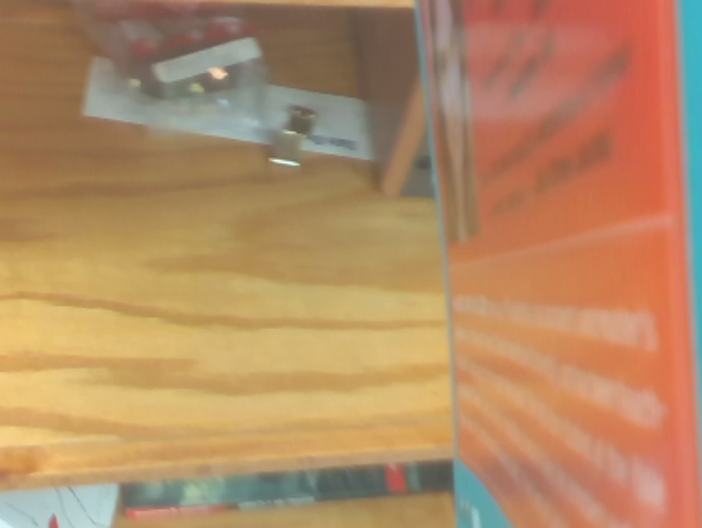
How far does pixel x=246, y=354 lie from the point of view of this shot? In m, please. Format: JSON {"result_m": 0.646}
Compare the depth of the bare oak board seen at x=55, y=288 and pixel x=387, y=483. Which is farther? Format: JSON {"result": "pixel x=387, y=483"}
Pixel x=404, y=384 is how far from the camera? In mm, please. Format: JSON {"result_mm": 657}
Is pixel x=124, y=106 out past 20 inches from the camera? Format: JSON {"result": true}
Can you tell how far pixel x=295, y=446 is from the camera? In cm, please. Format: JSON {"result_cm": 62.0}
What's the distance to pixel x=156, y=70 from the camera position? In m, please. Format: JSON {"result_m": 0.718}
